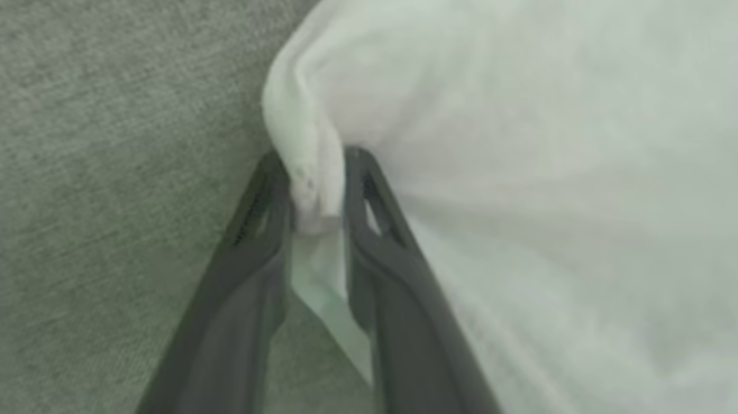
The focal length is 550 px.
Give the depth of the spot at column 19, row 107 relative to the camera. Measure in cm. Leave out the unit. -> 7
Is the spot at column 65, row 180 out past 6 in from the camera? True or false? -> False
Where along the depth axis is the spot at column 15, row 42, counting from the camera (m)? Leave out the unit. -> 0.07
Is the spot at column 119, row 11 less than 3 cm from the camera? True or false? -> False
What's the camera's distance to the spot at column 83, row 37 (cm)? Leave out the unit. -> 7
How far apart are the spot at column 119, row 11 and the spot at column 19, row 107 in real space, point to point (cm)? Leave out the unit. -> 2
